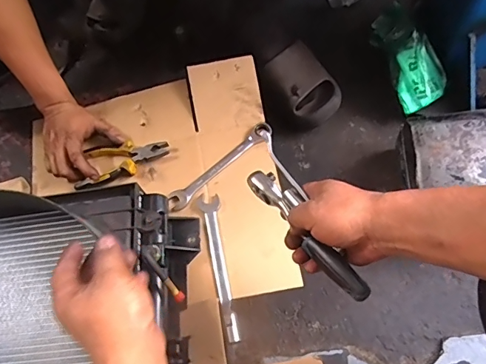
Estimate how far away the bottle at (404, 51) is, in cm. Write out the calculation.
Edges: (386, 7), (431, 103)
Real span across the line of sight ≈ 19.0 cm
Span in the image = √((431 − 386)² + (103 − 7)²) = 106 px
Focal length ≈ 410 px
Depth = focal length × real span ÷ span in the image = 410 × 19.0 ÷ 106 = 73.5 cm
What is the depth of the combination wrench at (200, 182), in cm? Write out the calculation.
Edges: (169, 208), (270, 126)
Real span across the line of sight ≈ 21.9 cm
Span in the image = √((270 − 169)² + (208 − 126)²) = 130 px
Depth = focal length × real span ÷ span in the image = 410 × 21.9 ÷ 130 = 69.1 cm
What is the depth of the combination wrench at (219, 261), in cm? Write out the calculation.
Edges: (207, 199), (229, 343)
Real span across the line of sight ≈ 22.4 cm
Span in the image = √((229 − 207)² + (343 − 199)²) = 146 px
Depth = focal length × real span ÷ span in the image = 410 × 22.4 ÷ 146 = 62.9 cm
